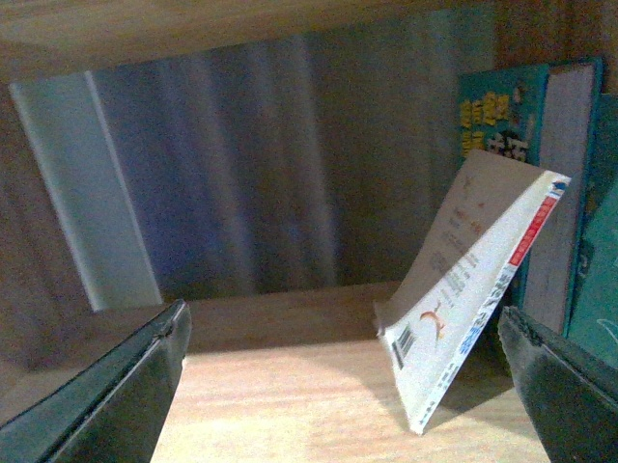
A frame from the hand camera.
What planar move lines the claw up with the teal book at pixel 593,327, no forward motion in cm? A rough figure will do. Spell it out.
twenty centimetres right, thirteen centimetres down
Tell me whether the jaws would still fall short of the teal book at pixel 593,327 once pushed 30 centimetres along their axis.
nope
